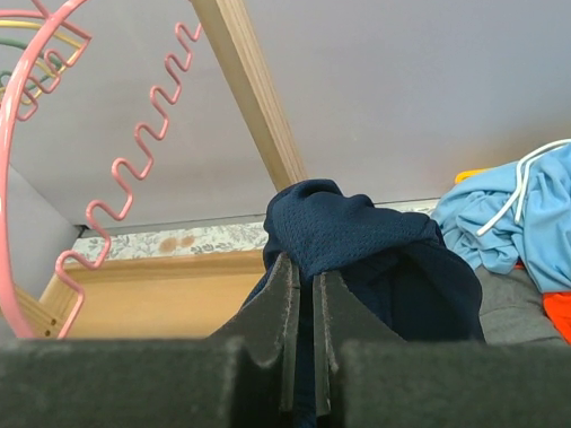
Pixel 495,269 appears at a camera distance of 0.52m.
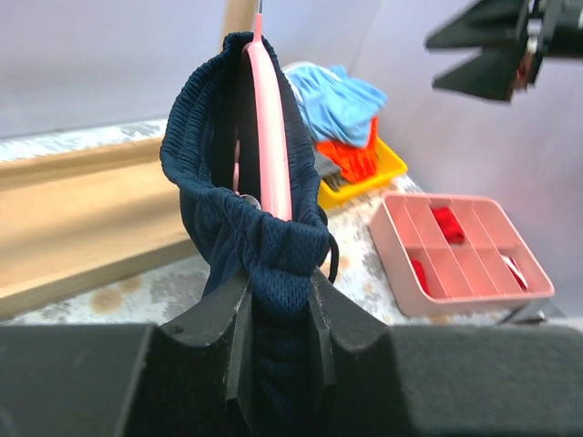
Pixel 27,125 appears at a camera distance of 0.67m.
